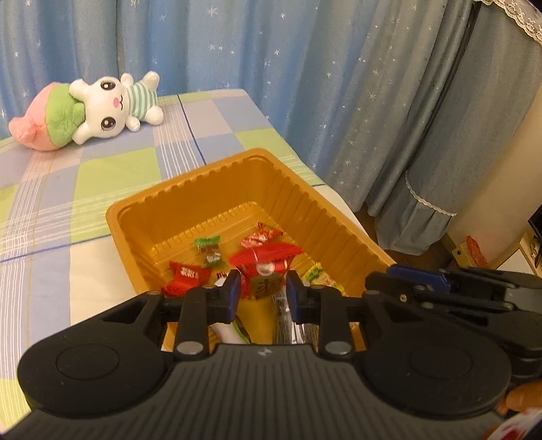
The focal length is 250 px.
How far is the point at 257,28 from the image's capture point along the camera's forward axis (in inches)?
23.35

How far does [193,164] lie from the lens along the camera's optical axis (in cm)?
38.3

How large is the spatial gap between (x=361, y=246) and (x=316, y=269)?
0.200 ft

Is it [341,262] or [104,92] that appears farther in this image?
[104,92]

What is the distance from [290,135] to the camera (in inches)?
36.76

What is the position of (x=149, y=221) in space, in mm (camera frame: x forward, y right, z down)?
(260, -128, 8)

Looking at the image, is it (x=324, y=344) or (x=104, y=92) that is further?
(x=104, y=92)

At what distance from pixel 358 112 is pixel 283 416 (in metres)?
1.162

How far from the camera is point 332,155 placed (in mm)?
1173

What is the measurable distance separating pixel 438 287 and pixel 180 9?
29.44 inches

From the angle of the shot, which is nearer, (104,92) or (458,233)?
(104,92)

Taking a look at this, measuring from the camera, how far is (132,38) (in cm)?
44.6

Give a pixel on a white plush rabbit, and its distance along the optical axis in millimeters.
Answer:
(115,102), 370 millimeters

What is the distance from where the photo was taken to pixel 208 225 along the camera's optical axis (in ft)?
1.021

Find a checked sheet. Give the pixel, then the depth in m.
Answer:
[61, 190], 0.311 m

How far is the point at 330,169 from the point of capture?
1251 millimetres

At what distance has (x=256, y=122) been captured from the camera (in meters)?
0.496

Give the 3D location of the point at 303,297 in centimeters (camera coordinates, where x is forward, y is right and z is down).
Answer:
(10.2, 1.6, 3.5)

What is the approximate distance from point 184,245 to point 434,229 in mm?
1280
